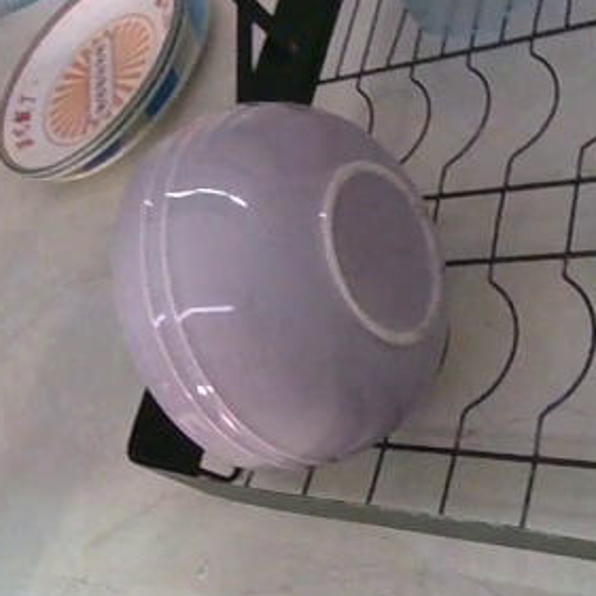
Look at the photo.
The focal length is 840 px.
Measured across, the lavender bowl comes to 129 millimeters.
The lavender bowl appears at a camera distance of 285 millimeters.
